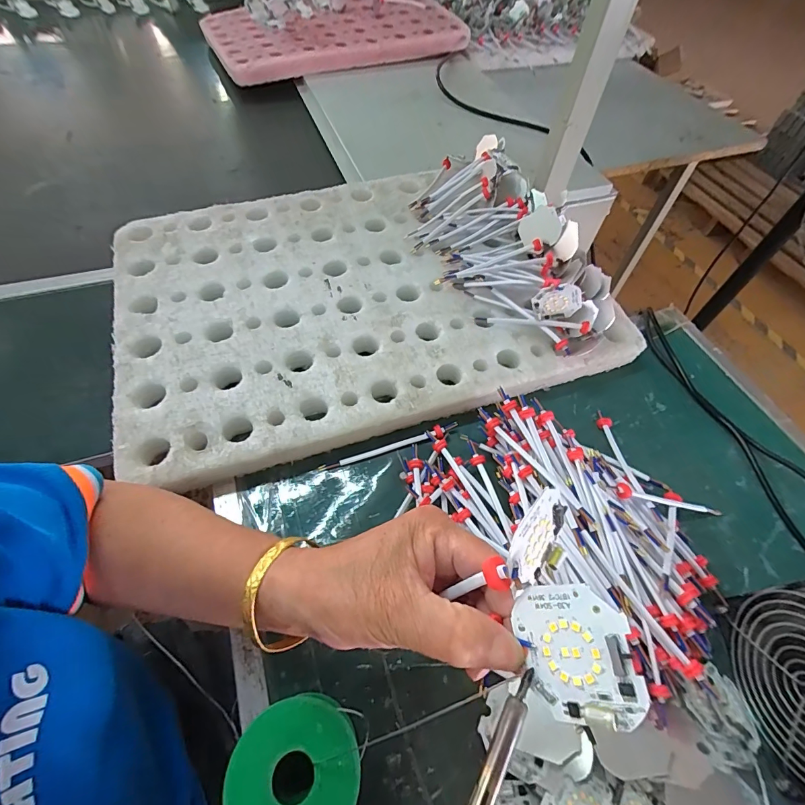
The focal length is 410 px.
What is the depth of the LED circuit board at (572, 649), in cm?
15.7
